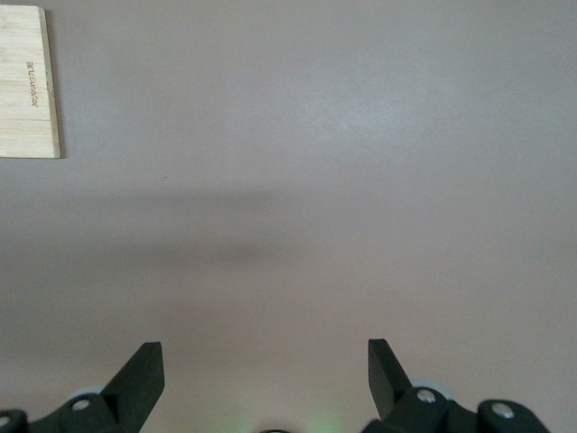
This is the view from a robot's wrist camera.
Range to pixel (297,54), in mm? ~570 mm.
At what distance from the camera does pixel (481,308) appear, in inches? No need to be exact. ~26 in.
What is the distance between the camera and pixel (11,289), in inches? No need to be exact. ~26 in.
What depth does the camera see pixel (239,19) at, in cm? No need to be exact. ~56 cm.
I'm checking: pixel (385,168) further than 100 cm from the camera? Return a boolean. False
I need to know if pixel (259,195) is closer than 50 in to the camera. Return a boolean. True
